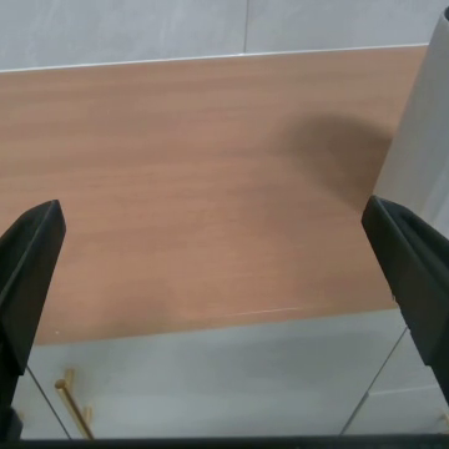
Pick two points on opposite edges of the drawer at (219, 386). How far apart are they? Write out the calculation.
Real size ≈ 37.8 cm
Opposite edges: (53, 404), (377, 370)
Size in the image = sqrt((377 - 53)^2 + (404 - 370)^2) = 326 px
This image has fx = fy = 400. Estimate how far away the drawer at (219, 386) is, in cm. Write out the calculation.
Depth = focal length * real size / size in the image = 400 * 37.8 / 326 = 46.4 cm
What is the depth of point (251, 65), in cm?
75.6
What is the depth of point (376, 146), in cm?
53.6
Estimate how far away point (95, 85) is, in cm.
69.6
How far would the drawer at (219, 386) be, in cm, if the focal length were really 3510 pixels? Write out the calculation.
Depth = focal length * real size / size in the image = 3510 * 37.8 / 326 = 407.0 cm
